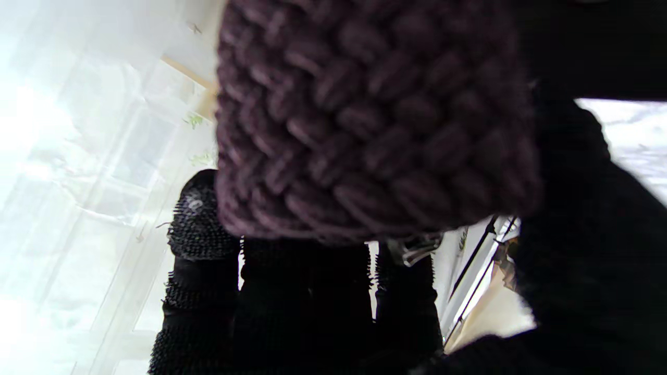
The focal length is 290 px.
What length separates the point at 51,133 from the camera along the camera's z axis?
308mm

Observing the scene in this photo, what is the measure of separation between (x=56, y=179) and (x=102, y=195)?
47 millimetres

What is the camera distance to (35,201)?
0.31m

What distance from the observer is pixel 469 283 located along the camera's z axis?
6.979 ft

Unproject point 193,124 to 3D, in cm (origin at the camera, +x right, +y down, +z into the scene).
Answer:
(-18.8, -9.4, 40.1)

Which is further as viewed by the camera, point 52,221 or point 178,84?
point 178,84

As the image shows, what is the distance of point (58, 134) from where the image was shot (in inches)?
12.28

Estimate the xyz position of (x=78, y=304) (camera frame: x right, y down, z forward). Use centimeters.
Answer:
(-30.6, 14.0, 34.6)

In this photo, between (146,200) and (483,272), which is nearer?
(146,200)

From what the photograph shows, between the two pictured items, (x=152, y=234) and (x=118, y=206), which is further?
(x=152, y=234)

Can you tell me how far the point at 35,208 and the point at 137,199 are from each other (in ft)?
0.32

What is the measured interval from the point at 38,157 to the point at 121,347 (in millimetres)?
265

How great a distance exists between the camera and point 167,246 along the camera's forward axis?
40.5 cm

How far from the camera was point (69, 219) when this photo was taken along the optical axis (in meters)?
0.33

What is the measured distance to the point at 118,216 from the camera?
14.19 inches

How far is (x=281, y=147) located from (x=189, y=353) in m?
0.07

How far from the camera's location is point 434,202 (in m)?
0.05

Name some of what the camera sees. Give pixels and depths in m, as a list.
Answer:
- dark braided belt [375, 120]: 0.055 m
